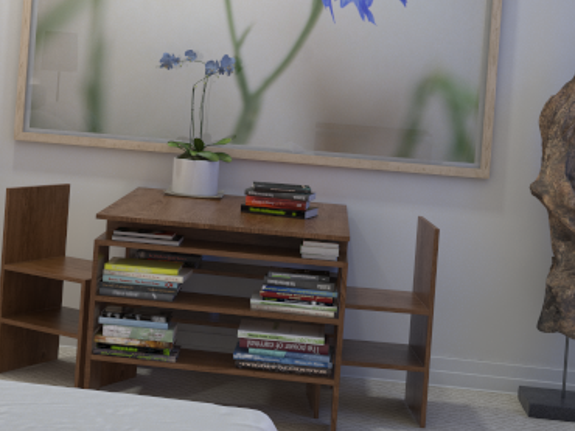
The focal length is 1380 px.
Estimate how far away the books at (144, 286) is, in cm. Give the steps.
Endpoints: (98, 284), (180, 290)
True size ≈ 24.7 cm
Apparent size = sqrt((180 - 98)^2 + (290 - 284)^2) = 82 px
Distance from the camera = focal length * true size / apparent size = 1380 * 24.7 / 82 = 415.7 cm
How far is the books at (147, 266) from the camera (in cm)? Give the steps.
Endpoints: (103, 266), (180, 269)
True size ≈ 23.1 cm
Apparent size = sqrt((180 - 103)^2 + (269 - 266)^2) = 77 px
Distance from the camera = focal length * true size / apparent size = 1380 * 23.1 / 77 = 414.0 cm
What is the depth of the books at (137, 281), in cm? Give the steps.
Endpoints: (101, 278), (181, 283)
True size ≈ 23.8 cm
Apparent size = sqrt((181 - 101)^2 + (283 - 278)^2) = 80 px
Distance from the camera = focal length * true size / apparent size = 1380 * 23.8 / 80 = 410.6 cm
